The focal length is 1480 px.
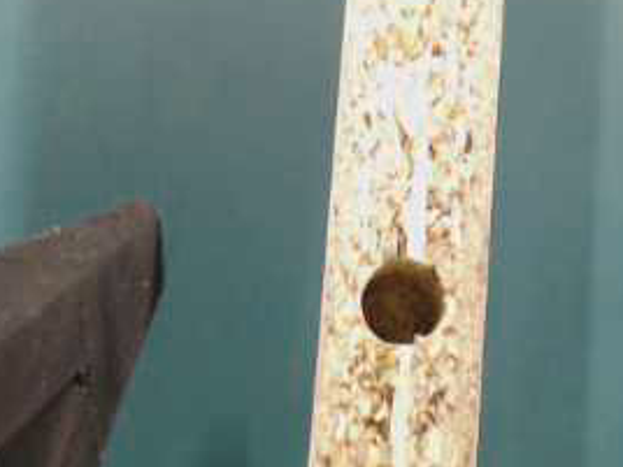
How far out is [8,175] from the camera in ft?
0.61

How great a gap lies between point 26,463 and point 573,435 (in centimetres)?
7.8

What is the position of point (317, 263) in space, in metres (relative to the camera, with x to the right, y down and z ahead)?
(0.001, 0.004, 0.184)

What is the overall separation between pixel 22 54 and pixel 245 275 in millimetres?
40

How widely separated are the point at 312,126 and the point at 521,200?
0.03 meters

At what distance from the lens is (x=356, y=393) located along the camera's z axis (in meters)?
0.14

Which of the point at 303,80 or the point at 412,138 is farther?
the point at 303,80

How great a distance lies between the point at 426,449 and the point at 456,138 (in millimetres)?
30

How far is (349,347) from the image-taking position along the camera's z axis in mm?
139

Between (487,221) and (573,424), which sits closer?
(487,221)

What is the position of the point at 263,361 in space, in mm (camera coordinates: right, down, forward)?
(-6, 16, 183)

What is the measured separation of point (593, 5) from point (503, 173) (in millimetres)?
25

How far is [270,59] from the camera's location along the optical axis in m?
0.19

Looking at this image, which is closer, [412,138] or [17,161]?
[412,138]

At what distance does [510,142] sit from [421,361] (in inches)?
2.18

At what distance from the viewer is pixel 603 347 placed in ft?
0.60

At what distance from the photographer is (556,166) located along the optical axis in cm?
18.6

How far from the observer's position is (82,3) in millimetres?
189

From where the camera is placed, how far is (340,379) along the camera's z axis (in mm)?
139

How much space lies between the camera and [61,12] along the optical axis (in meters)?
0.19

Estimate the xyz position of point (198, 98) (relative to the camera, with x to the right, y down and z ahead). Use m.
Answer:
(-0.014, -0.017, 0.187)
